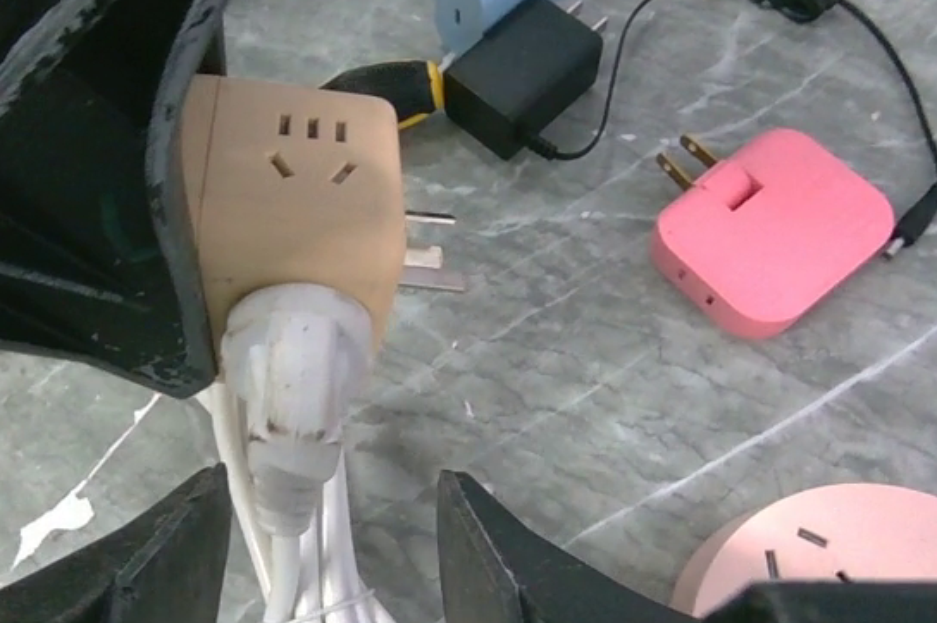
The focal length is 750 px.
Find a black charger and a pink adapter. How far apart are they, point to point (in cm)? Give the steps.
Black charger: pixel (526, 64), depth: about 26.7 cm
Pink adapter: pixel (770, 226), depth: about 24.5 cm
Gap across the image: about 9.9 cm
Depth gap = 26.7 - 24.5 = 2.2 cm
Straight-line distance = sqrt(gap across the image^2 + depth gap^2) = sqrt(9.9^2 + 2.2^2) = 10.1 cm
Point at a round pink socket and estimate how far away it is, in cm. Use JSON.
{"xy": [879, 542], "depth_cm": 19.9}
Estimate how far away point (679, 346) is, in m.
0.254
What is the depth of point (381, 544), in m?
0.247
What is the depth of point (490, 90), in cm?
26.5
